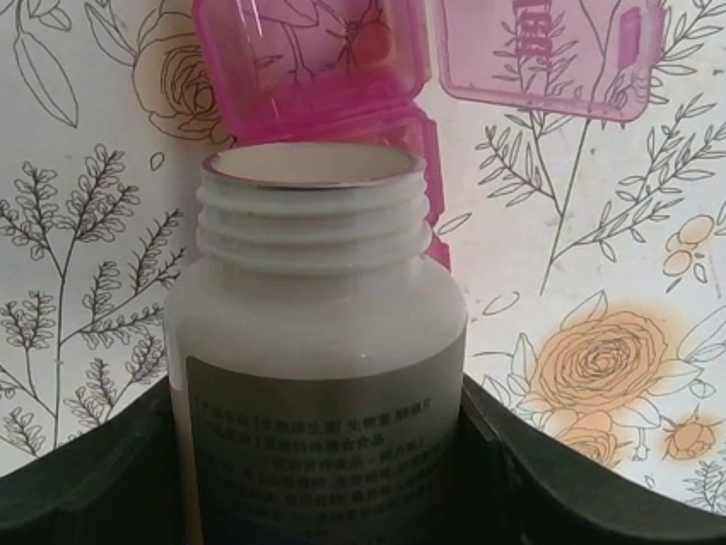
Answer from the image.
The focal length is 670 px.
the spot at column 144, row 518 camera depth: 9.7cm.
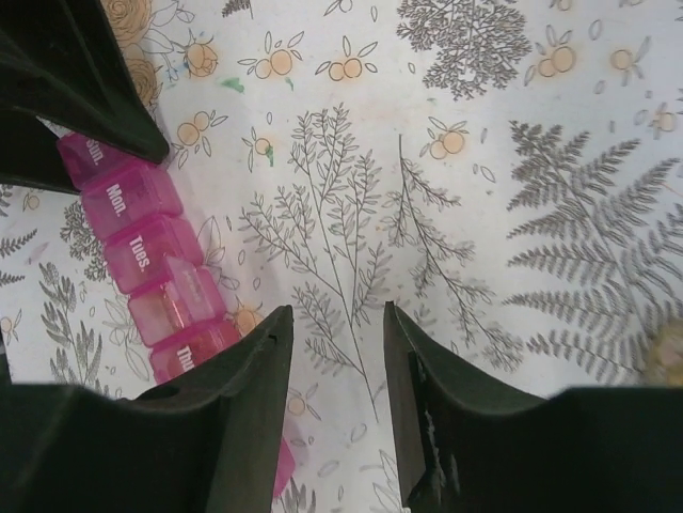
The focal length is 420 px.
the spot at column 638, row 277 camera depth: 18.3cm.
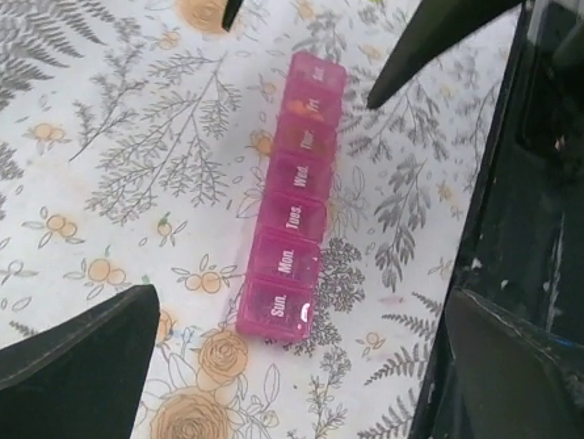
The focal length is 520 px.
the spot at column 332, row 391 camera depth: 28.7cm.
